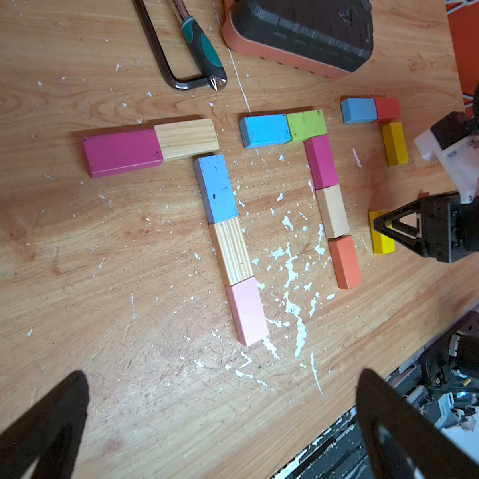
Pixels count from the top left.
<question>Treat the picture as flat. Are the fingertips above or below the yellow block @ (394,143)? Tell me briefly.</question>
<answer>In the picture, the fingertips are below the yellow block @ (394,143).</answer>
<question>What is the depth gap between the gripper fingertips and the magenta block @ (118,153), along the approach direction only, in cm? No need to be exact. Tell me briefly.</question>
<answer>About 16 centimetres along the axis.</answer>
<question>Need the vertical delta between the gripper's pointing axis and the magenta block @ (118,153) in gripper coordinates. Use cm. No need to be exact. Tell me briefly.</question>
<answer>Looks like 4 centimetres up.</answer>
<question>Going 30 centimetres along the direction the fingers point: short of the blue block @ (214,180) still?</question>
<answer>No</answer>
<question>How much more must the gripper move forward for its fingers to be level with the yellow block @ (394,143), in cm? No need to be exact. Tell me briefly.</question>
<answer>Estimated 35 centimetres.</answer>
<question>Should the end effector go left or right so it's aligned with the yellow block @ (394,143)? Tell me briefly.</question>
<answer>Confirmed: right.</answer>
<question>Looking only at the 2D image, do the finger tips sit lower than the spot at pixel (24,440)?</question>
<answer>No.</answer>
